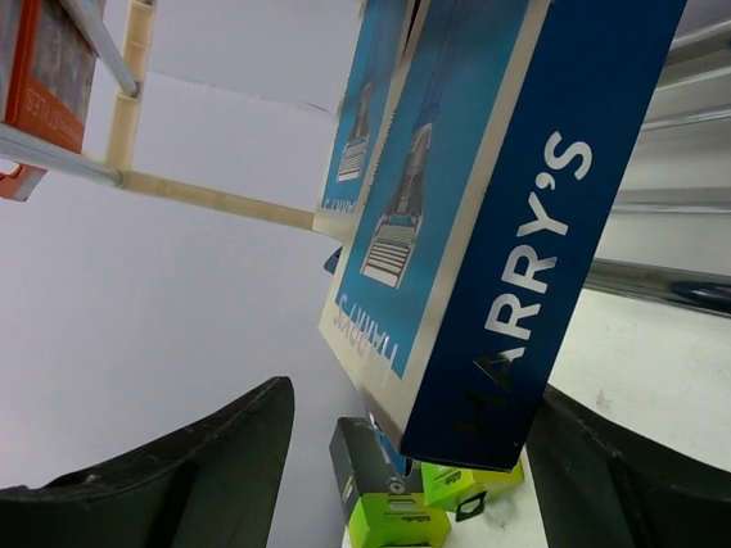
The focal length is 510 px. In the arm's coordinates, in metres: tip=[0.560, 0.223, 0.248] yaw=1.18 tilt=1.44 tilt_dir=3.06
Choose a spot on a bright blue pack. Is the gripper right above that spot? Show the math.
Bright blue pack: at (466, 259)
Spot straight below the gripper: (398, 369)
Error right in the image ≈ 0.051 m
Error up in the image ≈ 0.011 m
Image right, in the arm's axes = (cos(yaw), sin(yaw)) = (cos(1.18), sin(1.18)) = (0.381, 0.925)
Image up, in the arm's axes = (-sin(yaw), cos(yaw)) = (-0.925, 0.381)
Move = error right · image right + error up · image up = 0.051 · (0.381, 0.925) + 0.011 · (-0.925, 0.381) = (0.009, 0.051) m
New position = tip + move = (0.560, 0.223) + (0.009, 0.051) = (0.569, 0.274) m
Distance to move = √(0.009² + 0.051²) = 0.052 m
Lined up (within 0.02 m)? 0.052 ≥ 0.02, so no
